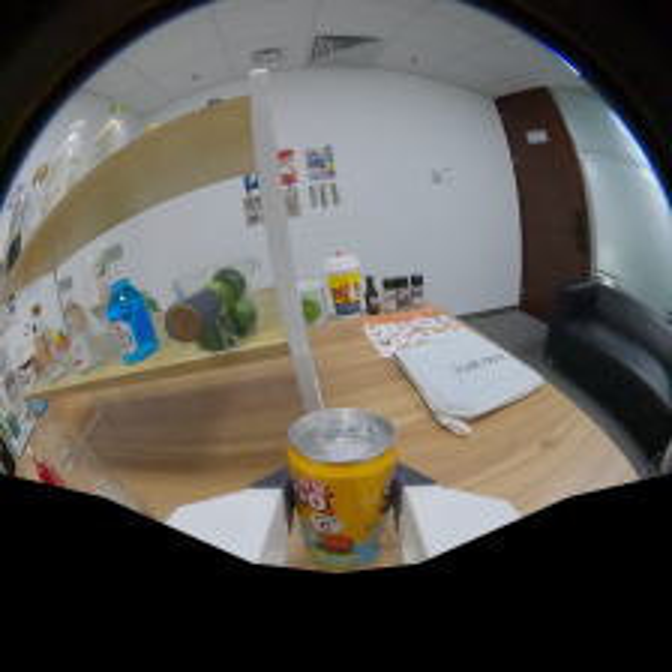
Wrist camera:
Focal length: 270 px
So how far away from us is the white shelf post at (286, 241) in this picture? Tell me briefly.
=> It's 138 millimetres away.
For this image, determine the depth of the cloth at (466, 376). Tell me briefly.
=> Estimated at 328 millimetres.
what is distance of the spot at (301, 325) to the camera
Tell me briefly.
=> 159 millimetres.
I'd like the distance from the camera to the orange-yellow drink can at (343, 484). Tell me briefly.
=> Approximately 88 millimetres.
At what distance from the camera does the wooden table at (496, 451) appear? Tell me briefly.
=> The depth is 224 millimetres.
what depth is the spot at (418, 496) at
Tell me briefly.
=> 83 millimetres, roughly.
